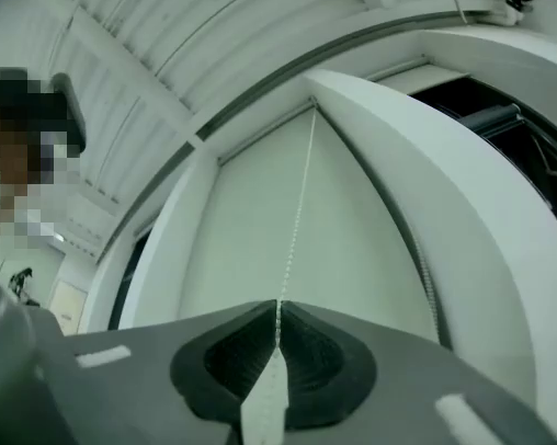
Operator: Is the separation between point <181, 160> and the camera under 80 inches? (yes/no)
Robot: Yes
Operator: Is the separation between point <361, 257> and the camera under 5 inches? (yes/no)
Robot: No
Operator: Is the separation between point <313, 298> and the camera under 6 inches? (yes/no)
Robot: No
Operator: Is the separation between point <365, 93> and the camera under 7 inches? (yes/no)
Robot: No
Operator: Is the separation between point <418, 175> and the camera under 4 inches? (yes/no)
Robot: No
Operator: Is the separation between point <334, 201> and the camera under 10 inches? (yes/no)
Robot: No
